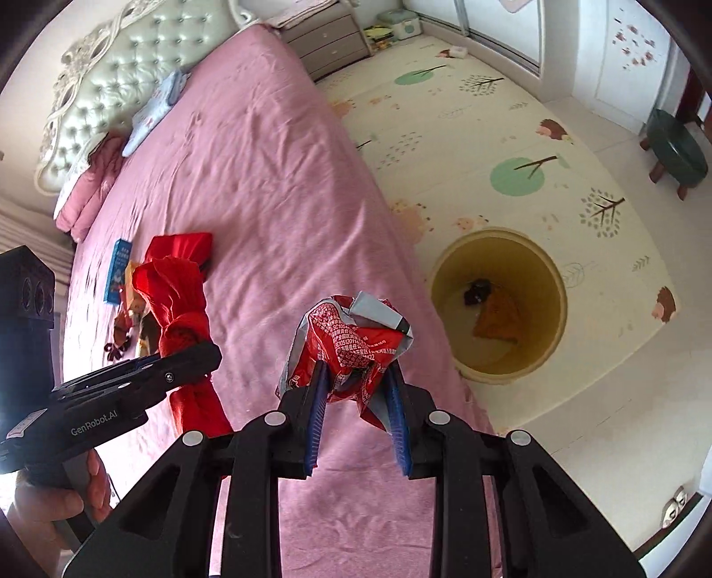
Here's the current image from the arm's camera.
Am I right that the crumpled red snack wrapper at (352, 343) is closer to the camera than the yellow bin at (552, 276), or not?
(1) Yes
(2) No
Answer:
1
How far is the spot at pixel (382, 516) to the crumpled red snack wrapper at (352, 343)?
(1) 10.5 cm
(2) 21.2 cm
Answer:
2
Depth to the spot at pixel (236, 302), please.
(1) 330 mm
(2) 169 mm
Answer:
1
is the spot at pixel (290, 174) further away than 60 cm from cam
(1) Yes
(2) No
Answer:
2
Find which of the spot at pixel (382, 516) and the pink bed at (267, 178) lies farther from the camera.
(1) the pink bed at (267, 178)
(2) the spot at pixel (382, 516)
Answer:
1
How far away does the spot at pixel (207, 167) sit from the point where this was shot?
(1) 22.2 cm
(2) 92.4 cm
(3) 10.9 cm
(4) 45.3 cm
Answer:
4
